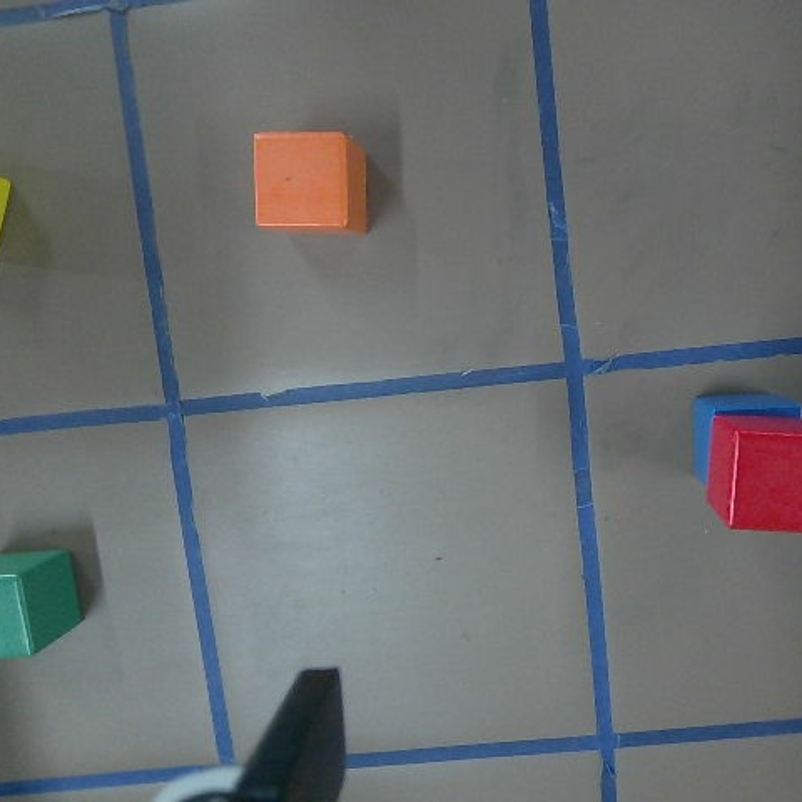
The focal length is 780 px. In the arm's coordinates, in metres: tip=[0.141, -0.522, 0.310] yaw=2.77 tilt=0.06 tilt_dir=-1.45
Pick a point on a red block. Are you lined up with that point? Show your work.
Red block: at (771, 463)
Going straight down, the gripper lands at: (553, 466)
Error right in the picture ≈ 0.102 m
Error up in the picture ≈ 0.014 m
Picture right, in the arm's axes = (cos(yaw), sin(yaw)) = (cos(2.77), sin(2.77)) = (-0.932, 0.363)
Picture up, in the arm's axes = (-sin(yaw), cos(yaw)) = (-0.363, -0.932)
Move = error right × picture right + error up × picture up = 0.102 × (-0.932, 0.363) + 0.014 × (-0.363, -0.932) = (-0.100, 0.024) m
New position = tip + move = (0.141, -0.522) + (-0.100, 0.024) = (0.041, -0.498) m
Distance to move = √((-0.100)² + 0.024²) = 0.103 m
Lined up (within 0.02 m)? 0.103 ≥ 0.02, so no
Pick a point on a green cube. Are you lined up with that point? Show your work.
Green cube: at (29, 593)
Going straight down, the gripper lands at: (553, 466)
Error right in the picture ≈ -0.304 m
Error up in the picture ≈ -0.063 m
Picture right, in the arm's axes = (cos(yaw), sin(yaw)) = (cos(2.77), sin(2.77)) = (-0.932, 0.363)
Picture up, in the arm's axes = (-sin(yaw), cos(yaw)) = (-0.363, -0.932)
Move = error right × picture right + error up × picture up = -0.304 × (-0.932, 0.363) + (-0.063) × (-0.363, -0.932) = (0.306, -0.052) m
New position = tip + move = (0.141, -0.522) + (0.306, -0.052) = (0.447, -0.574) m
Distance to move = √(0.306² + (-0.052)²) = 0.310 m
Lined up (within 0.02 m)? 0.310 ≥ 0.02, so no
